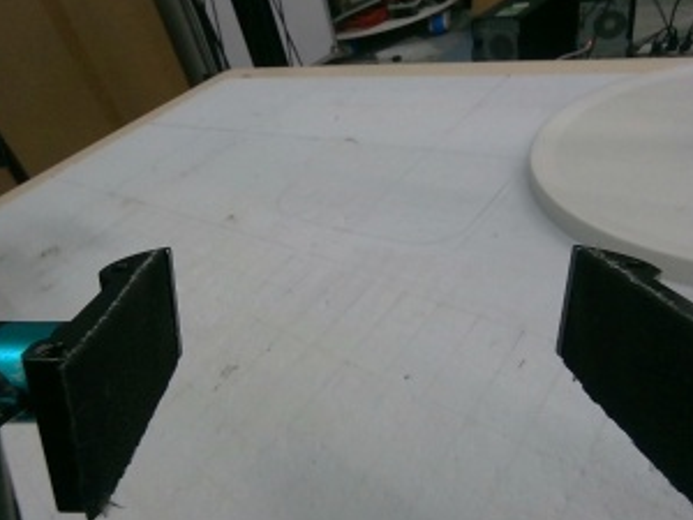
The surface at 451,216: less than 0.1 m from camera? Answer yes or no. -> no
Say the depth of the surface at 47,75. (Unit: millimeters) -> 1696 mm
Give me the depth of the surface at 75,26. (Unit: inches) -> 67.4 in
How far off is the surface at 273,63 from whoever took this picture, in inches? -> 57.6 in
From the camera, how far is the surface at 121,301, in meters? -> 0.077 m
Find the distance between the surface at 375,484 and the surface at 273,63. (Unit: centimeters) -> 147.0 cm
